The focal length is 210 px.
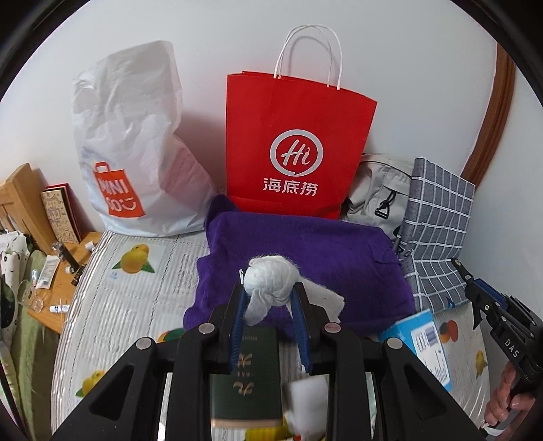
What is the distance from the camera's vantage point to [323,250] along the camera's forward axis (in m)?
0.38

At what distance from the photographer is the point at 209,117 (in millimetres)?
360

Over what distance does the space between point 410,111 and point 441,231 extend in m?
0.29

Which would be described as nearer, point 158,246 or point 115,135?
point 115,135

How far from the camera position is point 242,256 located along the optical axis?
34.5 cm

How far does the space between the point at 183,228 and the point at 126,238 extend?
13.2 centimetres

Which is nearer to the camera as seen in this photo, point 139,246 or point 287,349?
point 287,349

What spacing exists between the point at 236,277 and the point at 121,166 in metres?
0.23

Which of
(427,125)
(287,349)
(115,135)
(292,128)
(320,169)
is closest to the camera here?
(115,135)

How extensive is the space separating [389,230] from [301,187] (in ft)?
0.73

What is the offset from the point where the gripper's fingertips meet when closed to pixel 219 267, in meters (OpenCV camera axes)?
(-0.072, 0.012, 0.173)

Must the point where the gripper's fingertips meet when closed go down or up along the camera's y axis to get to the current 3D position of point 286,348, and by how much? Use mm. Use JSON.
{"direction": "down", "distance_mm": 122}

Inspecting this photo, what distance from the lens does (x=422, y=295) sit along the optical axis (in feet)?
0.97

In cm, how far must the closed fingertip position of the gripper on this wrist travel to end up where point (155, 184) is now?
21.5

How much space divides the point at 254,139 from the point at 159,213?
0.19 meters

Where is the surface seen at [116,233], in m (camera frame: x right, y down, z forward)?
(-0.312, -0.005, 0.346)

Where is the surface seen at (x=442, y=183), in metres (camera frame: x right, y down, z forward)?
(0.365, -0.109, 0.313)

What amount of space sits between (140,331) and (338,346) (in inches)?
11.63

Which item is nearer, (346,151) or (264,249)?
(346,151)

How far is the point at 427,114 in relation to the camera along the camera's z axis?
0.34 m

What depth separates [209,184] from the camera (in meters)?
0.36

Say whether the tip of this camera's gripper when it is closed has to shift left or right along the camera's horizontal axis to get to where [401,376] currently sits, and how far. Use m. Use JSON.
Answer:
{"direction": "right", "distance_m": 0.043}

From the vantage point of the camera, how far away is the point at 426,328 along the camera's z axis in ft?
0.75

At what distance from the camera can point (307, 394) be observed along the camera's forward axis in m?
0.19

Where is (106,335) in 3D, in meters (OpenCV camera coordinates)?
(-0.247, 0.153, 0.220)

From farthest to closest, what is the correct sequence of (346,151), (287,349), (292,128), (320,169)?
1. (320,169)
2. (346,151)
3. (292,128)
4. (287,349)

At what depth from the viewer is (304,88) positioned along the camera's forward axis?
235 millimetres
